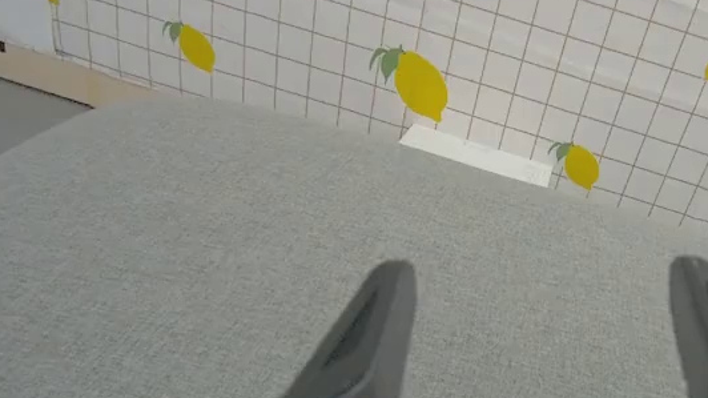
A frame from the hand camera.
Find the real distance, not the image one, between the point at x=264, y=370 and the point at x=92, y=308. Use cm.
about 7.8 cm
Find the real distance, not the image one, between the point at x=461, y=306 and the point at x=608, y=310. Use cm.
about 7.6 cm
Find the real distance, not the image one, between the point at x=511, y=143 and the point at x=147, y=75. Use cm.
about 56.3 cm
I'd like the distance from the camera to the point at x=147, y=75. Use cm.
about 109.2 cm
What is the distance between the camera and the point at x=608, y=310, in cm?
about 30.2 cm
